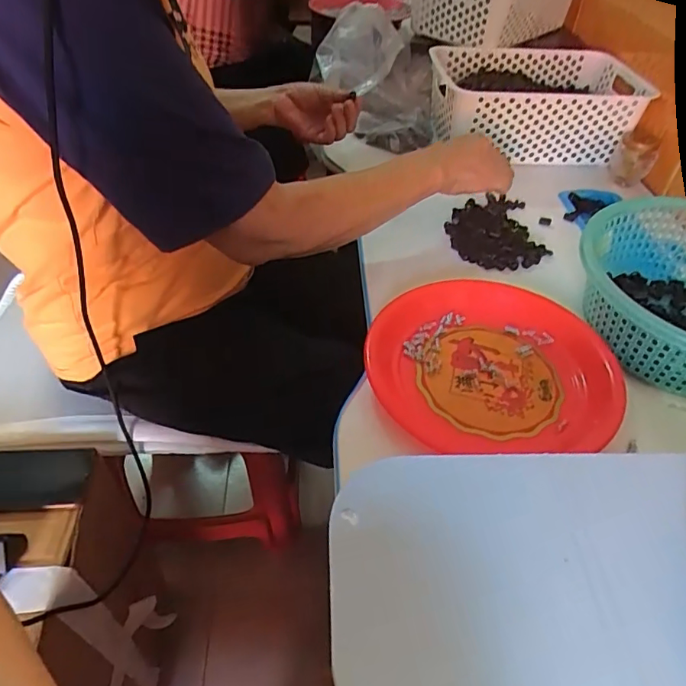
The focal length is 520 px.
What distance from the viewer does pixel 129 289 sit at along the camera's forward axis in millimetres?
587

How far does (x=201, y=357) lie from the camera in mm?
607

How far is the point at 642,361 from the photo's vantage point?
0.474m

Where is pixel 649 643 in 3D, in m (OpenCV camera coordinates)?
(0.167, 0.164, 0.285)

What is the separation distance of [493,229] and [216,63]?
0.751 meters

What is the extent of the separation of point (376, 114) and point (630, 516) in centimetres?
67.6

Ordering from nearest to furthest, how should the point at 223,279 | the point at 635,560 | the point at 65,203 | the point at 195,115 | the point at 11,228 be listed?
the point at 635,560, the point at 195,115, the point at 65,203, the point at 11,228, the point at 223,279

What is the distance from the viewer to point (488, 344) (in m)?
0.523

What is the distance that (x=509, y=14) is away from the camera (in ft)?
2.480

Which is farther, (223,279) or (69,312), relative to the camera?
(223,279)

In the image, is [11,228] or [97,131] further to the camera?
[11,228]

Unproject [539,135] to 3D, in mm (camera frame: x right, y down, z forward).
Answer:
(276, -291, 734)

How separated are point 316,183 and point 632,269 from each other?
365mm

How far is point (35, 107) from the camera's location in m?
0.431

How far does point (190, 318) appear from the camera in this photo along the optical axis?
61.3cm

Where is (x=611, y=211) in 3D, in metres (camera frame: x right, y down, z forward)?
(0.274, -0.133, 0.533)

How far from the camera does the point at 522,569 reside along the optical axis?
0.313 metres

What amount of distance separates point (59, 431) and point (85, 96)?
41.0cm

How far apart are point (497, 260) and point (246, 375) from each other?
1.062ft

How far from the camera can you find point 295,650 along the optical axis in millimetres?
929

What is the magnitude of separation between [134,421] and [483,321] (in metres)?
0.443

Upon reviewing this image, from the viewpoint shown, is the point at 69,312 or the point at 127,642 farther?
the point at 127,642

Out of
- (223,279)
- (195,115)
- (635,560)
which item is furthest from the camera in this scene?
(223,279)
